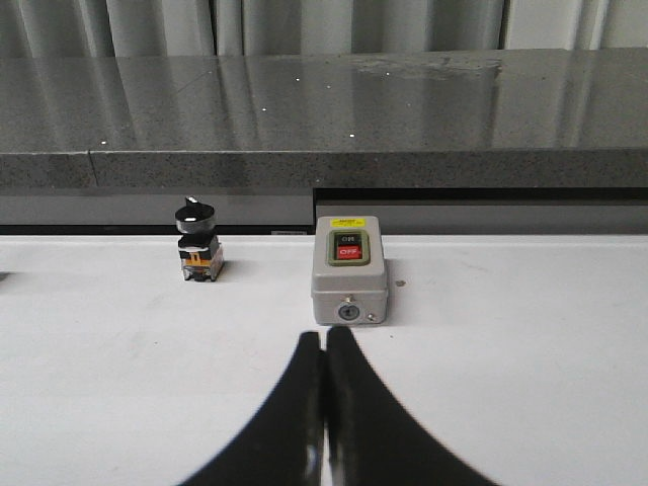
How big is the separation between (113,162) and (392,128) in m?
0.292

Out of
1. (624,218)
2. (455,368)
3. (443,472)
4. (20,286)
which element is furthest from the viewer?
(624,218)

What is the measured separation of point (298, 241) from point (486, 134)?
0.734ft

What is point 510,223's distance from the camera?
522 mm

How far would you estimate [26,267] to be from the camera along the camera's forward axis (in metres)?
0.488

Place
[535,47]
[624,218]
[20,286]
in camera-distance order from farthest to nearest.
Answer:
[535,47]
[624,218]
[20,286]

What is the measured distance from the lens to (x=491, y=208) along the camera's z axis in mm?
515

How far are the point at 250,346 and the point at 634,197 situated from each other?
407 millimetres

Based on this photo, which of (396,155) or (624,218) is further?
(624,218)

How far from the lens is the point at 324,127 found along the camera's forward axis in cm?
55.8

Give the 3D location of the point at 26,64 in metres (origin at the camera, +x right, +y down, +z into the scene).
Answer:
(-0.561, -0.318, 0.959)

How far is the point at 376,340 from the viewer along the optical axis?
1.255ft

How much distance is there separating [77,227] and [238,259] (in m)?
0.197

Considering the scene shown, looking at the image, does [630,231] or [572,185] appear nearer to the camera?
[572,185]

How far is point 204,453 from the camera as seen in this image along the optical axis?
30.0 cm

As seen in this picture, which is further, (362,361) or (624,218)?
(624,218)

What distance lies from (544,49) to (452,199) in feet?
2.099

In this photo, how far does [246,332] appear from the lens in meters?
0.396

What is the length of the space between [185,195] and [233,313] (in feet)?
0.534

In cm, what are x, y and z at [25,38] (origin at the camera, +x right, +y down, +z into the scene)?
(-62.7, -40.9, 106.9)

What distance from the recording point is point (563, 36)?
0.964 m

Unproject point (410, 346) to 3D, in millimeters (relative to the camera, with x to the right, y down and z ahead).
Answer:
(67, 87, 376)

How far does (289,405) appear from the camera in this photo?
8.0 cm
